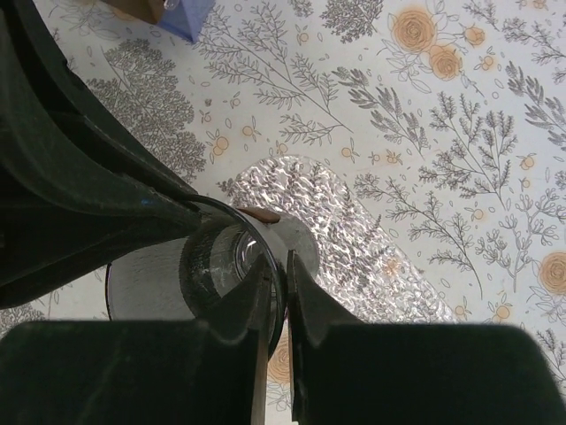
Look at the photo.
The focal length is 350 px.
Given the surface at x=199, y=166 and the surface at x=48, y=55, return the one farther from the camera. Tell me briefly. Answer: The surface at x=199, y=166 is more distant.
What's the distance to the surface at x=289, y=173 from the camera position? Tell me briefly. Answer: Its depth is about 30.3 cm.
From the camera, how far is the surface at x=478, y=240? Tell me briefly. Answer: 31.6 cm or so.
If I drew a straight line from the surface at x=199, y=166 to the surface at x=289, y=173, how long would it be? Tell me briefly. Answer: ~7.8 cm
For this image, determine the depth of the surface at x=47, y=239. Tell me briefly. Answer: Somewhere near 10.7 cm.
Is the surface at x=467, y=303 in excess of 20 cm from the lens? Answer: Yes
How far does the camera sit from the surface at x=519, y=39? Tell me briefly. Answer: Approximately 31.9 cm.
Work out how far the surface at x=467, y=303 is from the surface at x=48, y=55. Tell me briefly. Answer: Close to 34.5 cm.
